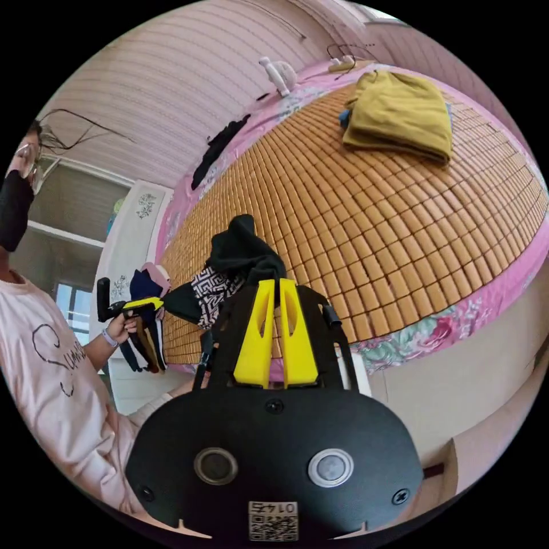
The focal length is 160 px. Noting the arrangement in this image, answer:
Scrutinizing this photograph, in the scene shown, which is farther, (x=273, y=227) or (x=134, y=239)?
(x=134, y=239)

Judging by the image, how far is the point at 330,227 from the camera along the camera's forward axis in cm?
26.5

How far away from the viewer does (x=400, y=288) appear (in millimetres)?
181

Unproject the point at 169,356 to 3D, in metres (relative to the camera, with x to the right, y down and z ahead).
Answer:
(-0.512, 0.378, 0.625)

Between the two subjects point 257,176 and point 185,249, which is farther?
point 185,249

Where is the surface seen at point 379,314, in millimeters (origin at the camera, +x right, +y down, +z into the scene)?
(147, 51, 192)

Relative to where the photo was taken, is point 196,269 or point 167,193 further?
point 167,193

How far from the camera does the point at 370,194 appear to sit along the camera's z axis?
0.740 feet

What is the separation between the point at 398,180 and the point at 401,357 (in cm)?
28.9

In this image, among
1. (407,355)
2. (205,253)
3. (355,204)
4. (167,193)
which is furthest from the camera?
(167,193)

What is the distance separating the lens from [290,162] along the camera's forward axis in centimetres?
36.9

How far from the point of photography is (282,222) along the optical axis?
1.105ft

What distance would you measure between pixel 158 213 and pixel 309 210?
1649mm

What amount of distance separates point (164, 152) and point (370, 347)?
2.024 m

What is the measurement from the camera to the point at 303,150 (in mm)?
351

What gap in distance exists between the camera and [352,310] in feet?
0.714

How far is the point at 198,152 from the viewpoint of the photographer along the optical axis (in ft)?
3.937

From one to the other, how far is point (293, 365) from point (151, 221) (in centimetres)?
174.3

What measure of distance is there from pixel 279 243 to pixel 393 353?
0.288 metres

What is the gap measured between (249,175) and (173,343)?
752mm

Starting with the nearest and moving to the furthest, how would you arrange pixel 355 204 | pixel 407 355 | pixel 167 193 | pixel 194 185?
pixel 407 355 → pixel 355 204 → pixel 194 185 → pixel 167 193

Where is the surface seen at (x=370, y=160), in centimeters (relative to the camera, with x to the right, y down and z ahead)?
(19.1, -23.3, 23.0)

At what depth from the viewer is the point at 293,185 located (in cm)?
34.3
